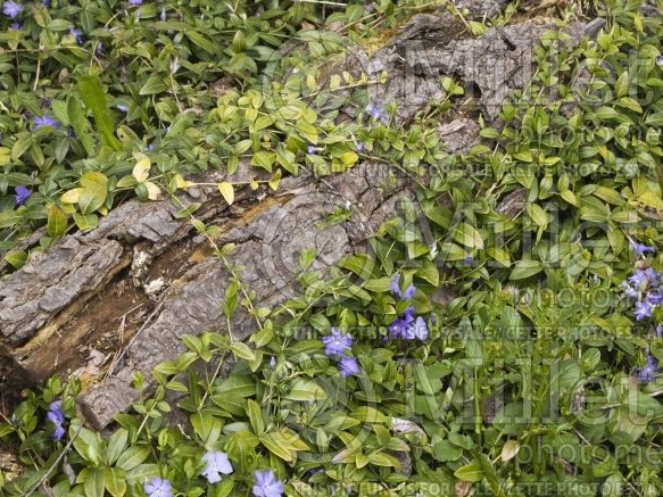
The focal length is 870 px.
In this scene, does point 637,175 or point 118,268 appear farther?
point 637,175

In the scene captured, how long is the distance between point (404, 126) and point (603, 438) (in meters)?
1.44

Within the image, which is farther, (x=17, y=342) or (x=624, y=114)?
(x=624, y=114)

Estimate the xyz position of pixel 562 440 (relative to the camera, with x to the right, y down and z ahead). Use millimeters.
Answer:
(784, 652, 2955)

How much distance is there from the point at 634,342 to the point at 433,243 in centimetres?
84

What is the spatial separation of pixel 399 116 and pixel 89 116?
139cm

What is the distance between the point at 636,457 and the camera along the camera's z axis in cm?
304

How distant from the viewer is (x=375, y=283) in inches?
124

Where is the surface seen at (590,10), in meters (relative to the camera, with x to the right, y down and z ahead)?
(1.21, -1.11, 4.03)

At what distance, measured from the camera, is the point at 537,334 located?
10.5 ft

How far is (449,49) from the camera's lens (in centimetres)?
380

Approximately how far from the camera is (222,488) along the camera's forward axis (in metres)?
2.70

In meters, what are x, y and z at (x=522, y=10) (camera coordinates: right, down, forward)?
(0.88, -1.10, 3.99)

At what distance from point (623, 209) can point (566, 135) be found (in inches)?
15.5

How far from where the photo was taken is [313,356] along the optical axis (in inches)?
119

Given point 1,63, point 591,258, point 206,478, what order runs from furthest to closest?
1. point 1,63
2. point 591,258
3. point 206,478

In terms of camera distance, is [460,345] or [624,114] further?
[624,114]

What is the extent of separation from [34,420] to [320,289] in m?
1.04

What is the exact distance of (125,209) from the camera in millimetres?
3163

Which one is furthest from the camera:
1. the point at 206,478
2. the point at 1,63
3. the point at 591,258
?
the point at 1,63

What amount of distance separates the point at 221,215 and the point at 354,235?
504 mm

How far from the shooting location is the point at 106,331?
2.95 metres

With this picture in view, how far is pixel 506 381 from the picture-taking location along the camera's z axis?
3124 millimetres
